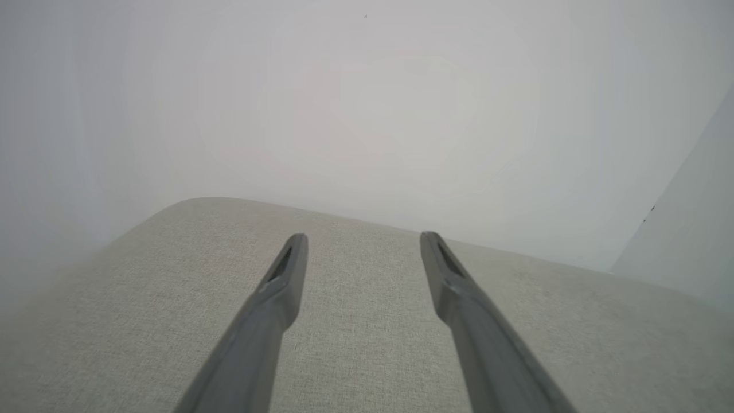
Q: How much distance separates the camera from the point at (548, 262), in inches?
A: Looks like 19.8in.
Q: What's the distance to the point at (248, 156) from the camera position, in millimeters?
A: Depth: 603mm.
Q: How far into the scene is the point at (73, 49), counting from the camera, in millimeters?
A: Depth: 505mm.
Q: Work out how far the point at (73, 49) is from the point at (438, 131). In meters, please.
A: Straight line: 0.743m.
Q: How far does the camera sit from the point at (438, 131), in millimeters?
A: 593mm from the camera.
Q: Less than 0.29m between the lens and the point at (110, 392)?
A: yes
